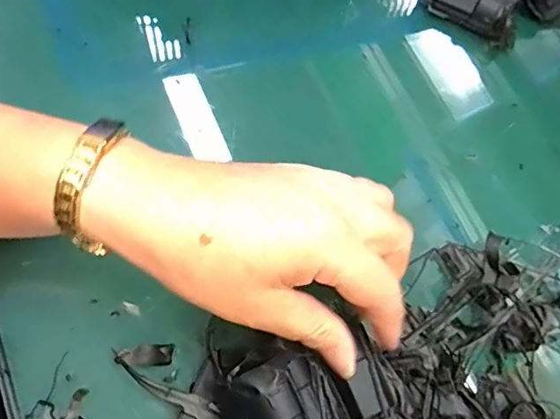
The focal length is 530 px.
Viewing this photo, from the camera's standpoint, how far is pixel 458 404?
0.272 metres

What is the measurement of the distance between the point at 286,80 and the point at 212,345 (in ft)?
1.192

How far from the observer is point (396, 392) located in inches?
10.26

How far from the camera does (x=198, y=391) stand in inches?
10.43

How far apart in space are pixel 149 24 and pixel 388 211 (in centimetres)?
29.9

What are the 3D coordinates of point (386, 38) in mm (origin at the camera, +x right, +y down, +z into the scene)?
(105, -172, 544)

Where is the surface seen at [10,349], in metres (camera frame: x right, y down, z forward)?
(-0.149, 0.078, 0.279)

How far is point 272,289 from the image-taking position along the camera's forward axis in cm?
20.9

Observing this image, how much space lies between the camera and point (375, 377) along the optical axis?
0.851 feet

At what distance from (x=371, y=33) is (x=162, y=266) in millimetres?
414

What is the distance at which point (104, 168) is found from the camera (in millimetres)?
202

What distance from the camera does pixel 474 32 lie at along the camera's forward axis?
381 mm

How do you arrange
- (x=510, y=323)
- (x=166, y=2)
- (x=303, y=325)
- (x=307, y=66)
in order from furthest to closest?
(x=307, y=66) → (x=166, y=2) → (x=510, y=323) → (x=303, y=325)

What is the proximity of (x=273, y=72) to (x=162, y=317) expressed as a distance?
0.316 metres

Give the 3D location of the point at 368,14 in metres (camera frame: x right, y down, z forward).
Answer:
(0.084, -0.188, 0.522)

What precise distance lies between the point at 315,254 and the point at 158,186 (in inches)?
2.63

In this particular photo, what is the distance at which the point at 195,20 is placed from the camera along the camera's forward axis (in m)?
0.462

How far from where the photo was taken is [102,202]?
198mm

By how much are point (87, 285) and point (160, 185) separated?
0.143m

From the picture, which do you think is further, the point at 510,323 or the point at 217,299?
the point at 510,323

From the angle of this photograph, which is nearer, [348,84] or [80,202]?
[80,202]

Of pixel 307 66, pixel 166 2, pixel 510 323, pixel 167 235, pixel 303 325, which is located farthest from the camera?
pixel 307 66
